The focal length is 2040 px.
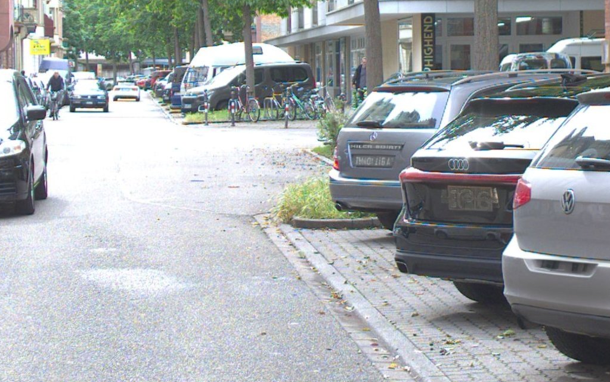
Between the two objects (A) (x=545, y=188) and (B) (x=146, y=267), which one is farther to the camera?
(B) (x=146, y=267)

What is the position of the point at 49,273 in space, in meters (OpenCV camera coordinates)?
(-1.96, 0.63, 15.61)

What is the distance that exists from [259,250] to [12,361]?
247 inches

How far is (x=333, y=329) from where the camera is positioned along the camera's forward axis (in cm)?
1228

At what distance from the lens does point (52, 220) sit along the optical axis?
2101 centimetres

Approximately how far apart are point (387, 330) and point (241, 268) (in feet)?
13.5

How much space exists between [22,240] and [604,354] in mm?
9502

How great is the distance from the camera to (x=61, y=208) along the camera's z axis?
22.8 m

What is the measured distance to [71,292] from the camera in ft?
47.0

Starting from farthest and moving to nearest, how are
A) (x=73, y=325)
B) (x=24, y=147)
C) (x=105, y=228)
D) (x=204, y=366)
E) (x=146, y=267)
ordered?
(x=24, y=147) → (x=105, y=228) → (x=146, y=267) → (x=73, y=325) → (x=204, y=366)

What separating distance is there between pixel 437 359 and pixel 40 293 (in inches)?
166

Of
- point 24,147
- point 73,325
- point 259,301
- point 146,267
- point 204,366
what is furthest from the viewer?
point 24,147

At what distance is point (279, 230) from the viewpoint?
19.6 meters

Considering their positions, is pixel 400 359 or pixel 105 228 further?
pixel 105 228

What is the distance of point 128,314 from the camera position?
13191 millimetres

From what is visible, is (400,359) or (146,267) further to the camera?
(146,267)

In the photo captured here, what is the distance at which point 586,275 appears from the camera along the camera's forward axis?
9.31m

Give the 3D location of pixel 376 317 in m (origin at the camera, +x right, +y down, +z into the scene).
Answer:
(0.45, 0.79, 12.89)

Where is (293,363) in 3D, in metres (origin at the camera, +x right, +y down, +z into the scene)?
(-0.06, 0.92, 11.00)

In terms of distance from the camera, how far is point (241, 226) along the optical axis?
19934mm

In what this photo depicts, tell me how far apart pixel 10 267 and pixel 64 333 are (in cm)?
417

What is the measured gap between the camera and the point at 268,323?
1251cm

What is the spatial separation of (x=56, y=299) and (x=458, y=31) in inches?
1792
